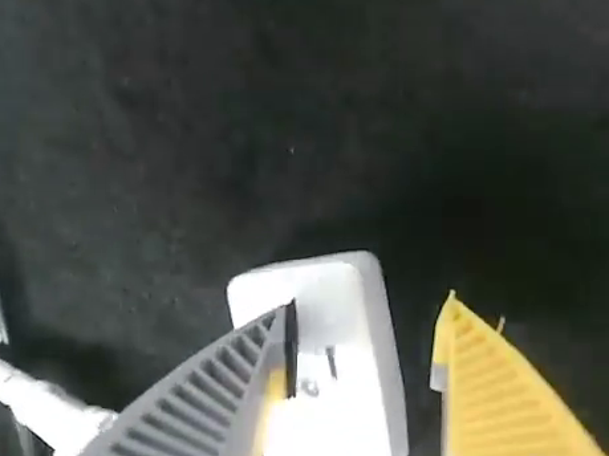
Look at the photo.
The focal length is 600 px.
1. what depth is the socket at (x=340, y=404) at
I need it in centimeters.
13.5 cm
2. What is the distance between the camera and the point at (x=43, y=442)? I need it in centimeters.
17.1 cm
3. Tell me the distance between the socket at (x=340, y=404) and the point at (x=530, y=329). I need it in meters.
0.045 m
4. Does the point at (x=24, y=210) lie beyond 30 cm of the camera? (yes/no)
no
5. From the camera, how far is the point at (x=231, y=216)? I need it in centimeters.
14.5 cm
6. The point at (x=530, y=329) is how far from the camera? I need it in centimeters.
13.0 cm
